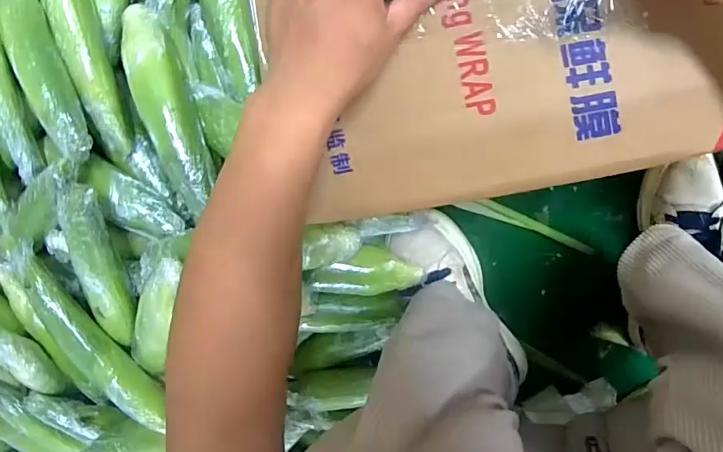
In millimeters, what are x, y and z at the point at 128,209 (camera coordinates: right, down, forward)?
(-243, -6, 471)

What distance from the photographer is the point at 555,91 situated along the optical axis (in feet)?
1.06

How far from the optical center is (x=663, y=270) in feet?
1.05

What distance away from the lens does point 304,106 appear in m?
0.30

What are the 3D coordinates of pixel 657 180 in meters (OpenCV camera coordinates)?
(0.320, -0.042, 0.469)

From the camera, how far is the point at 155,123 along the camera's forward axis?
435mm

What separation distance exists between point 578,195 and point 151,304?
48.2 cm

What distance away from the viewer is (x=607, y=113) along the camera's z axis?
315mm

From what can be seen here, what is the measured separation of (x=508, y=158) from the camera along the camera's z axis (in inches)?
13.89

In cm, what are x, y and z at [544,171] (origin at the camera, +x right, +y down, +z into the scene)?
(13.5, -3.9, 34.9)

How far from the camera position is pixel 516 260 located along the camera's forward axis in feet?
1.93

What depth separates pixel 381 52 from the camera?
30.0 centimetres

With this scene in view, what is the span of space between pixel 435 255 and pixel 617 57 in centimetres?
31.7

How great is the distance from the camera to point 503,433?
1.043 feet
